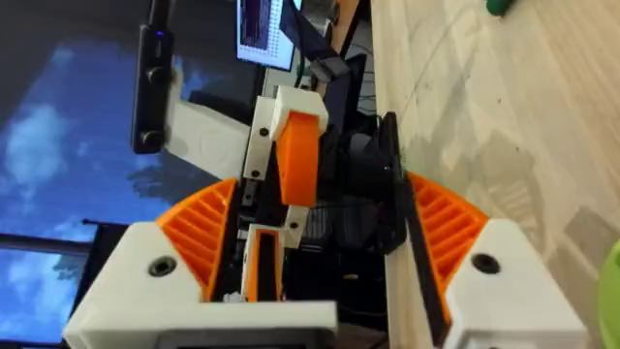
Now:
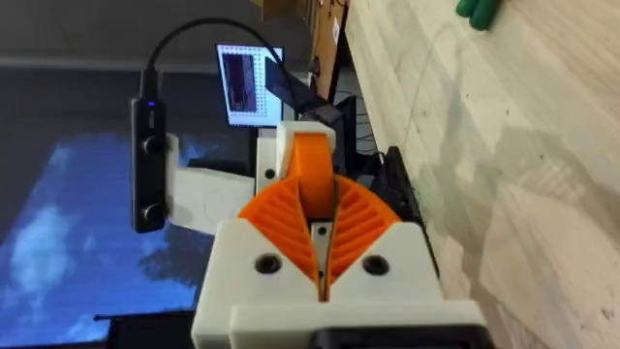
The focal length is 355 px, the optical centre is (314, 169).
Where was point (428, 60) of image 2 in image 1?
[442, 34]
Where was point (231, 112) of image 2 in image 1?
[240, 45]
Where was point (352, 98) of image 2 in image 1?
[363, 56]
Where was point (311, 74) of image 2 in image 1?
[329, 21]
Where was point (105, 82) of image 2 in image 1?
out of view
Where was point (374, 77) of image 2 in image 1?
[389, 38]
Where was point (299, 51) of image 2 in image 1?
out of view
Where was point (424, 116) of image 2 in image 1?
[426, 90]
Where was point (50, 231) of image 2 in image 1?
[45, 130]
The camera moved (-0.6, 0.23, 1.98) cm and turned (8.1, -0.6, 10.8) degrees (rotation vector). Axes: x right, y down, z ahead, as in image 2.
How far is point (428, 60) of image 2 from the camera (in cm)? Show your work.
Same point in image 1: (442, 34)
Lens distortion: small
With the camera's turn undone = (442, 34) rotated by (-8.1, 0.6, -10.8) degrees = (418, 68)
Parallax in x = 418 - 428 = -10 px
Pixels from centre = 418 - 314 = 104 px
Depth = (focal length × move right - pixels from centre × move ahead) / parallax = (355 × (-0.6) - 104 × 1.98) / (-10) = (-213 - 205.92) / (-10) = -418.92 / (-10) = 41.9 cm
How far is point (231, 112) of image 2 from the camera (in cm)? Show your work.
Same point in image 1: (240, 45)
Lens distortion: small
With the camera's turn undone = (240, 45) rotated by (-8.1, 0.6, -10.8) degrees = (230, 114)
Parallax in y = 114 - 112 = 2 px, too small to triangulate
Depth by eye ≈ 230.2 cm
